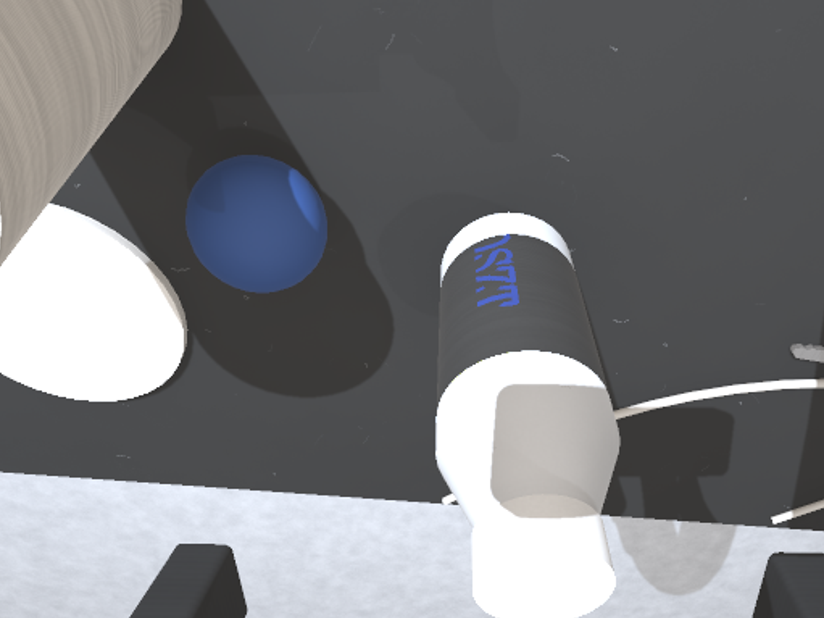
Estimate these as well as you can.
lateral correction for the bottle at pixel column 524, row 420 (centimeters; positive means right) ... 0.6
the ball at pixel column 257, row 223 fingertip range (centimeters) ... 12.4
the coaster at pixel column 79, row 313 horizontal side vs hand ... left
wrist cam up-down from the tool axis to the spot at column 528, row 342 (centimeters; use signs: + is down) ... -0.3
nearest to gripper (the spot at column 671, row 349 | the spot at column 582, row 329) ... spot at column 582, row 329
